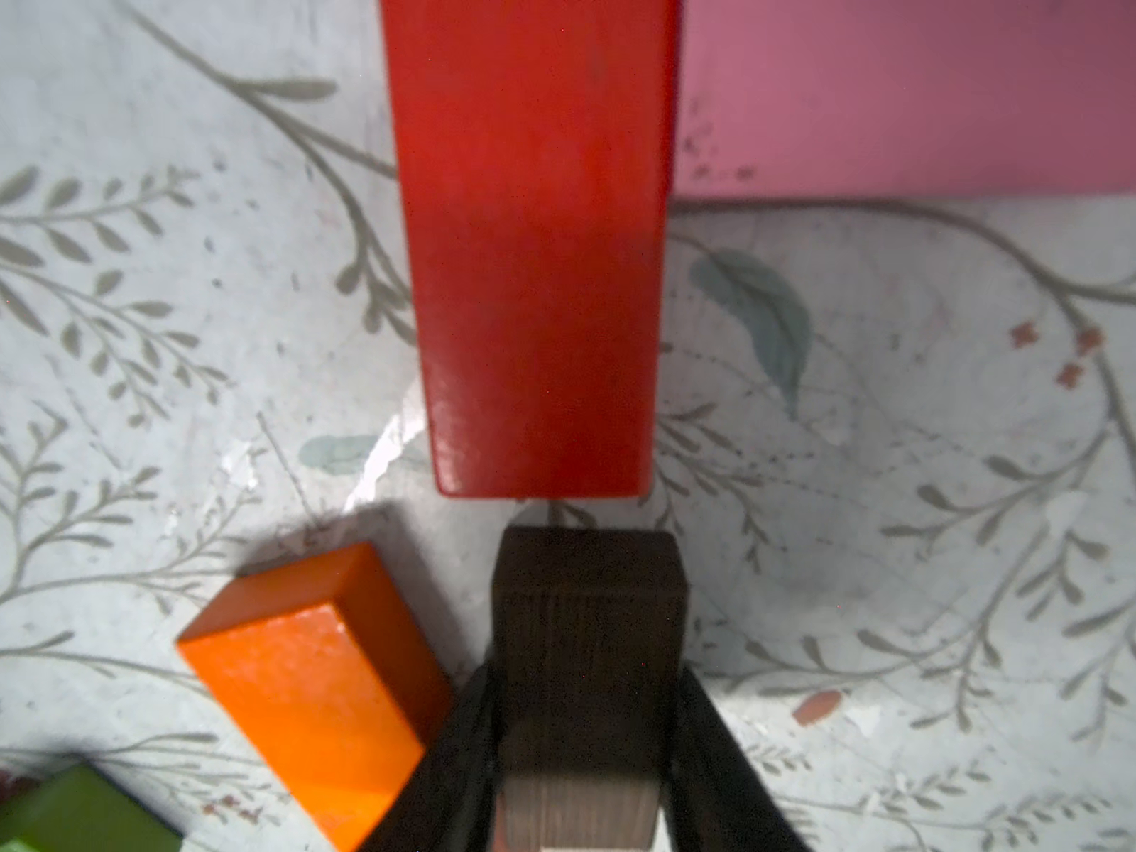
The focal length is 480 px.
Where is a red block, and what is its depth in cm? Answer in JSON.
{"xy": [530, 86], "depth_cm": 4.8}
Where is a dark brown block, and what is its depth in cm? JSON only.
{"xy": [591, 590], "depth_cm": 6.8}
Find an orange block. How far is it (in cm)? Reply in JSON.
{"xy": [307, 649], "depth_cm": 7.1}
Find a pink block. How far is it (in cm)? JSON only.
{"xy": [832, 96], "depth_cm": 4.7}
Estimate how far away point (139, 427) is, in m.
0.08
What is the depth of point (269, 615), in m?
0.07
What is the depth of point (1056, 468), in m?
0.08
